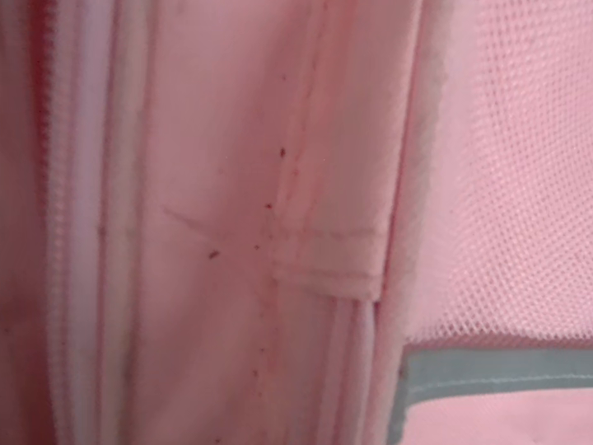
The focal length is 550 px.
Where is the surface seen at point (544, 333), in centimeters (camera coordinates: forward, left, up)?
(11.4, -5.4, -2.2)

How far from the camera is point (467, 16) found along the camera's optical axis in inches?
3.32

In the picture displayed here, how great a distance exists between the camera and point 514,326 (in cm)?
10.8

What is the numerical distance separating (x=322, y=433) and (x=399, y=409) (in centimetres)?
1.3

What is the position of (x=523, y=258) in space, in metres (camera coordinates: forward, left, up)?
(0.107, -0.046, -0.007)

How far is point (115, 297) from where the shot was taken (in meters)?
0.09

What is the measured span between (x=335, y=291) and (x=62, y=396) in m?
0.04

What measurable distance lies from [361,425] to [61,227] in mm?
51

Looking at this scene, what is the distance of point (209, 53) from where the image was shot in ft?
0.27

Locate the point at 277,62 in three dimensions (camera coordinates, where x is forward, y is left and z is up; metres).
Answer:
(0.088, 0.002, 0.023)

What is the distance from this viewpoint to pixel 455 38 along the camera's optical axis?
8.2 centimetres

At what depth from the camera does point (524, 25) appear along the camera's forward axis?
9.5cm

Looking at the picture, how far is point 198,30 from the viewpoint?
0.08m

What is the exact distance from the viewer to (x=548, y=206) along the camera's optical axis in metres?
0.11

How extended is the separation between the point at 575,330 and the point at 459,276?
4.4 centimetres

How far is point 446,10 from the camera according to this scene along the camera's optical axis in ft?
0.26
